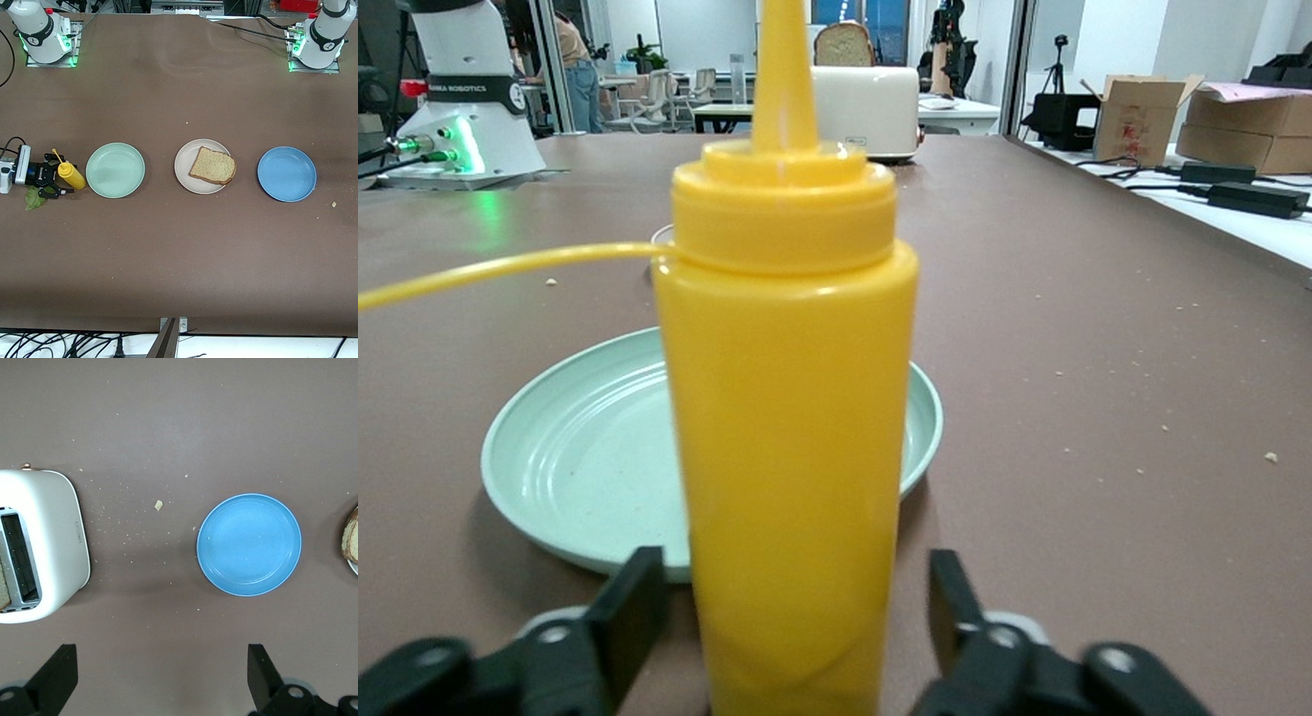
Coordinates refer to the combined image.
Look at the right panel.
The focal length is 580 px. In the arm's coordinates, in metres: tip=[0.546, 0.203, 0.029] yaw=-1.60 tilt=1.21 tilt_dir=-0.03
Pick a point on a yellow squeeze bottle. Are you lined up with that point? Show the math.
Yellow squeeze bottle: at (787, 448)
Going straight down, the gripper lands at: (805, 657)
Gap right in the picture ~ 0.003 m
Gap up in the picture ~ -0.044 m (as if seen from straight overhead; perspective puts the point's pixel above the landing spot)
Picture right, in the arm's axes = (cos(yaw), sin(yaw)) = (cos(-1.60), sin(-1.60)) = (-0.029, -1.000)
Picture up, in the arm's axes = (-sin(yaw), cos(yaw)) = (1.000, -0.029)
Move = gap right * picture right + gap up * picture up = 0.003 * (-0.029, -1.000) + (-0.044) * (1.000, -0.029) = (-0.044, -0.002) m
Goal = tip + move = (0.546, 0.203) + (-0.044, -0.002) = (0.502, 0.201) m
Distance to move = sqrt((-0.044)**2 + (-0.002)**2) = 0.044 m
Lined up (within 0.02 m)? 0.044 >= 0.02, so no
